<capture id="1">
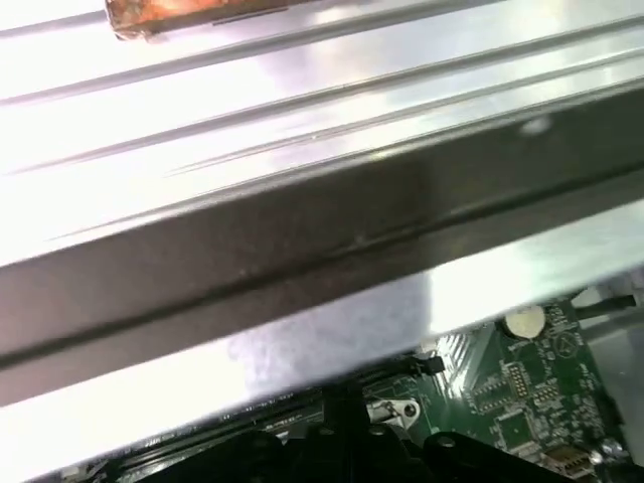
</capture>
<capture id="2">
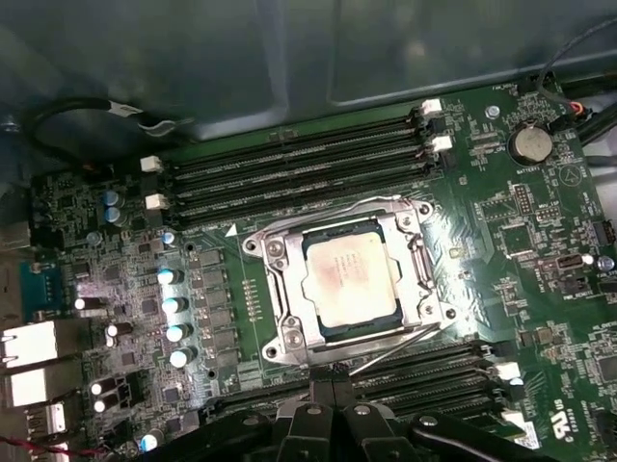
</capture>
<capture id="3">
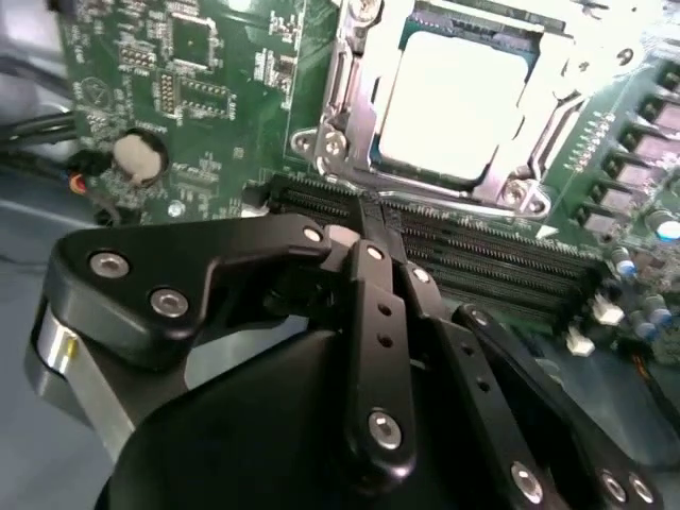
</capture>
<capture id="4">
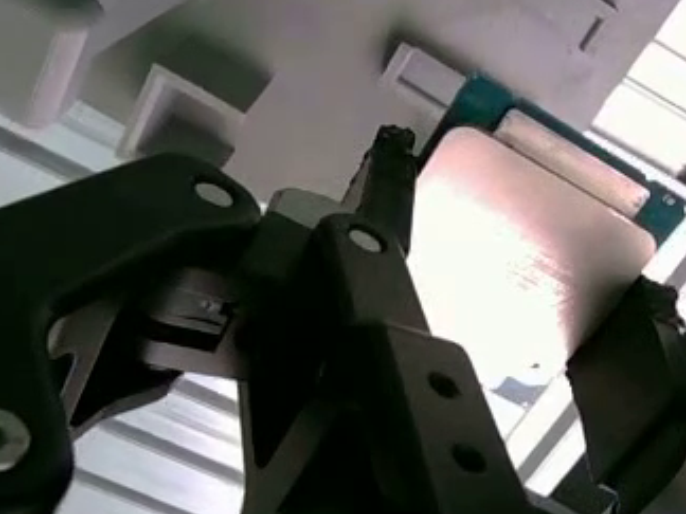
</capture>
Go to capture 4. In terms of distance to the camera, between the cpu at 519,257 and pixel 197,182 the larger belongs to the cpu at 519,257.
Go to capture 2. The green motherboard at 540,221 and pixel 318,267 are 12.3 cm apart.
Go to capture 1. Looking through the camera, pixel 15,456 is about 3.3 cm away.
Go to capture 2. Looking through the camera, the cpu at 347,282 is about 19.2 cm away.
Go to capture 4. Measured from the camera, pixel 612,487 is 12.7 cm away.
